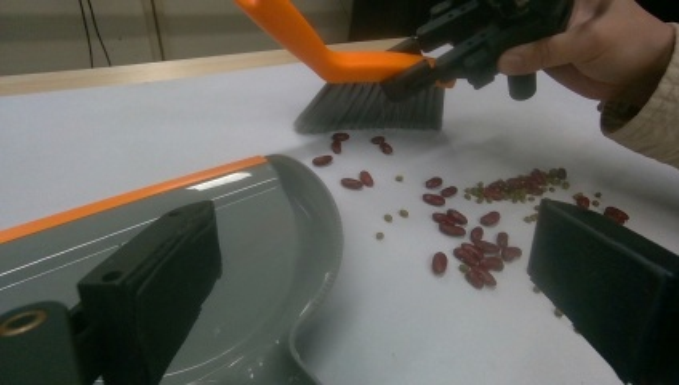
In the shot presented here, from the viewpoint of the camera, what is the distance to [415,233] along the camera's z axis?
22.9 centimetres

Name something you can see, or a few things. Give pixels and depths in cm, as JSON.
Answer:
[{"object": "dustpan", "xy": [241, 223], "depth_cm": 21.0}, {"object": "beans", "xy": [471, 241], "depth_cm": 23.0}]

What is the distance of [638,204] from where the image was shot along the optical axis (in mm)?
292

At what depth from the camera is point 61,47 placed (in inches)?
42.51

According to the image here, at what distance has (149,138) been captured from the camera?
0.878ft

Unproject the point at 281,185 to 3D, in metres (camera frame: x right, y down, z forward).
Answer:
(-0.040, -0.005, 0.240)

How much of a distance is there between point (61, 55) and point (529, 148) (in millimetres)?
1362

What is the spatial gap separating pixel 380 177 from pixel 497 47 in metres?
0.121

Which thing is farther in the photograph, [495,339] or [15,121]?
[15,121]

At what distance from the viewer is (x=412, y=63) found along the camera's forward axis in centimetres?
26.9

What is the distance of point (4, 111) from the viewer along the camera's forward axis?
268 millimetres

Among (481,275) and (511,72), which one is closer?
(481,275)

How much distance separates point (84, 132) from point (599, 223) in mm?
317

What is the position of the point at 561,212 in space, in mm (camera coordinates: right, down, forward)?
(53, 5, 82)

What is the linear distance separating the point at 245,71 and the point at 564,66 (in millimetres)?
304

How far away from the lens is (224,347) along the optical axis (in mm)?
155

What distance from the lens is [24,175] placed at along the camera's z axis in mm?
219

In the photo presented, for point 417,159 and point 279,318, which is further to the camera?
point 417,159
